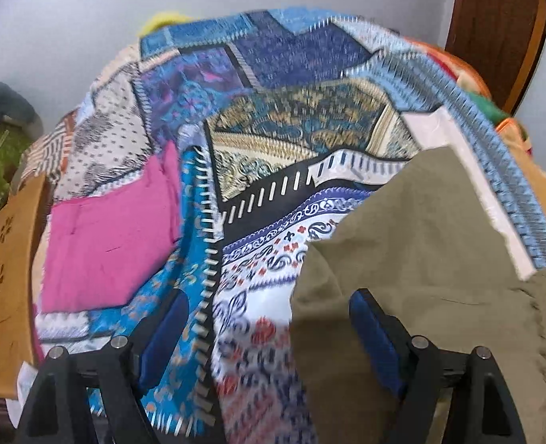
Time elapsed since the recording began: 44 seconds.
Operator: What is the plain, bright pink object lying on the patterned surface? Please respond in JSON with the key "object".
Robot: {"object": "folded cloth"}
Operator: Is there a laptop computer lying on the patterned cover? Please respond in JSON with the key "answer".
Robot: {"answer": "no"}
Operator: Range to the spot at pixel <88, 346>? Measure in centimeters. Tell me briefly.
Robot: About 18.7 centimeters.
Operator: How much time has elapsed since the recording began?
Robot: The elapsed time since the recording began is 44 seconds.
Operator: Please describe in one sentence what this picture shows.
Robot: The picture shows a pink folded cloth and a larger olive-brown piece of fabric lying on a colourful, patchwork-patterned cover, with dark gripper fingers visible at the lower edge.
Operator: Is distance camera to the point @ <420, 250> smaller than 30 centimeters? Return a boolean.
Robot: True
